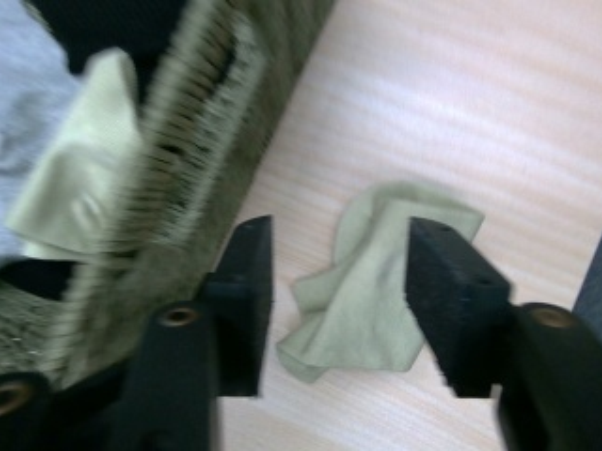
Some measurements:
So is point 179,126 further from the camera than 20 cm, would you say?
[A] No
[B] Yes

[A] No

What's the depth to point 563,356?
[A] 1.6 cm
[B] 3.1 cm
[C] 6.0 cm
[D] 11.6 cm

[C] 6.0 cm

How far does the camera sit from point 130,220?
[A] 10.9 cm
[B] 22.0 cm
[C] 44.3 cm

[A] 10.9 cm

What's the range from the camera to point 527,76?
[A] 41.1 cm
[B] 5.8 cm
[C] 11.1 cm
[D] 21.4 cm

[D] 21.4 cm

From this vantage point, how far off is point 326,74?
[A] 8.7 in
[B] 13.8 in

[A] 8.7 in

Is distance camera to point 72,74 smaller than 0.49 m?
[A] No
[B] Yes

[B] Yes

